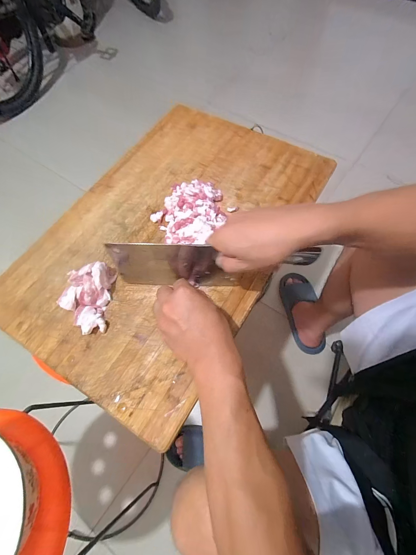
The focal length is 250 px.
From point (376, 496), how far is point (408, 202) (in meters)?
0.396

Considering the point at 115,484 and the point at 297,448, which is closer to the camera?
the point at 297,448

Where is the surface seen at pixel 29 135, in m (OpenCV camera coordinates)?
(-1.050, -0.827, 1.570)

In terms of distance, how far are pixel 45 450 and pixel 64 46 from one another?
2361 mm

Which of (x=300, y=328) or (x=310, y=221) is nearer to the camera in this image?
(x=310, y=221)

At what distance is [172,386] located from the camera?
33.6 centimetres

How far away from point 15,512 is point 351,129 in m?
2.261

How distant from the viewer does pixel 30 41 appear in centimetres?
155.0

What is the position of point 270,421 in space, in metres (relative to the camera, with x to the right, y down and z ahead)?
(0.186, 0.429, 0.708)

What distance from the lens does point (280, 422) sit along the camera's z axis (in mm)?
711

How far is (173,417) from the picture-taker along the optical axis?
31.7 cm

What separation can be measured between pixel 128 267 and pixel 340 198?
1204 mm

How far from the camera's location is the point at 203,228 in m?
0.427

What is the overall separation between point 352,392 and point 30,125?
2.039m

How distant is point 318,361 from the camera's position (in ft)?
2.534

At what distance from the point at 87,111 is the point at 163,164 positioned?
1.625 metres

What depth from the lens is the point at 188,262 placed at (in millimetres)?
383

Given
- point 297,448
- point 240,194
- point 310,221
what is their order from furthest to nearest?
point 240,194 → point 297,448 → point 310,221

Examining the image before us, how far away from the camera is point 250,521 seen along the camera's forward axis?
0.643 ft

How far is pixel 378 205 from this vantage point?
0.880 feet

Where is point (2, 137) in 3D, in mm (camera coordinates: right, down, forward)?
(-1147, -778, 1497)

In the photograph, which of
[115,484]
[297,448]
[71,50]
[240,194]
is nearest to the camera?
[297,448]

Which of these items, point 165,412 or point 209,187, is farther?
point 209,187
